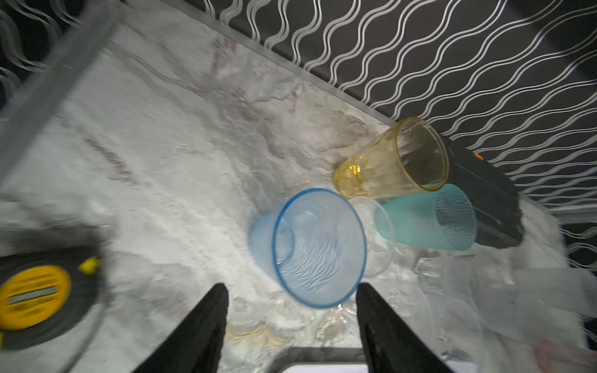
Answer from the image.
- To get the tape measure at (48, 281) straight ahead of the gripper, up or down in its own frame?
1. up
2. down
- 2
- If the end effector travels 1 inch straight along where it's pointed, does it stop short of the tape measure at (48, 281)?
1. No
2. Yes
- 2
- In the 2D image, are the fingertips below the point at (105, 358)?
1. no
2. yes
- 1
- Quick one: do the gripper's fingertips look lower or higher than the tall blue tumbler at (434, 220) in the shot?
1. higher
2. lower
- 2
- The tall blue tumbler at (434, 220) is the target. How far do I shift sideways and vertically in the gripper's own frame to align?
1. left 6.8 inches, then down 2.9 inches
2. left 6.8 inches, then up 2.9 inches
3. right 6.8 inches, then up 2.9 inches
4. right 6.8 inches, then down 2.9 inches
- 4
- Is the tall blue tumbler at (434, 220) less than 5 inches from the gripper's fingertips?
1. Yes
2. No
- 2
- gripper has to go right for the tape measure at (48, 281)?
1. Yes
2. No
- 2
